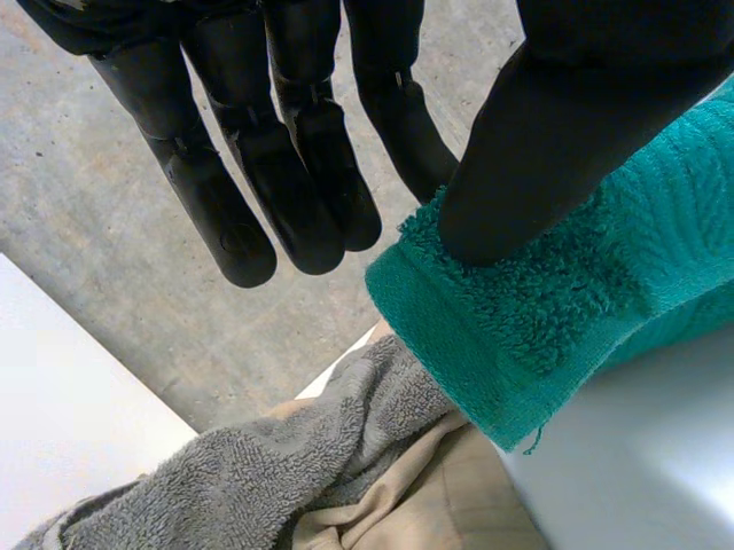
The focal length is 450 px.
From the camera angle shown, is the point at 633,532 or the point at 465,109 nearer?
the point at 633,532

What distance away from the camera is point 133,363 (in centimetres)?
62.3

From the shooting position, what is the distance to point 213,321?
0.630m

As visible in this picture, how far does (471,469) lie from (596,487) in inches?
2.69

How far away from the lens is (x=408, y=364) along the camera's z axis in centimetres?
31.7

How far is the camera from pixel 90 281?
1.976 feet

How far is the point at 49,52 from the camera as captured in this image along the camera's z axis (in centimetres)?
56.0

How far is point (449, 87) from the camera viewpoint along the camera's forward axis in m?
0.628

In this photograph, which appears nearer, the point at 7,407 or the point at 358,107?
the point at 7,407

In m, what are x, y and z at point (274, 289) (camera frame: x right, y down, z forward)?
(-0.132, 0.015, 0.635)

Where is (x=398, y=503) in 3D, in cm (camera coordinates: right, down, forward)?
(1.7, 12.4, 24.7)

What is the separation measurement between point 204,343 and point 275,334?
100 millimetres

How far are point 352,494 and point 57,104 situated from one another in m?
0.605

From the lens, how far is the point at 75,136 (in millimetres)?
576

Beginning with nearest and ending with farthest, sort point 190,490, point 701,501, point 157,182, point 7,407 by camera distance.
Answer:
point 701,501, point 190,490, point 7,407, point 157,182

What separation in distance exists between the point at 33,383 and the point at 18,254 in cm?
19.8

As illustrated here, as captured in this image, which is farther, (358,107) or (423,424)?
(358,107)

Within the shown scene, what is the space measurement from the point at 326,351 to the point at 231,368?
0.137 m

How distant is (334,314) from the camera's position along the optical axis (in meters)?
0.650

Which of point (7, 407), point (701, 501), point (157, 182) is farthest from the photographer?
point (157, 182)

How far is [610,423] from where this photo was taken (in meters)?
0.212

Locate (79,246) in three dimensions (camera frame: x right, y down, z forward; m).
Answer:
(-0.384, -0.043, 0.595)

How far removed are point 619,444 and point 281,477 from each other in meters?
0.169
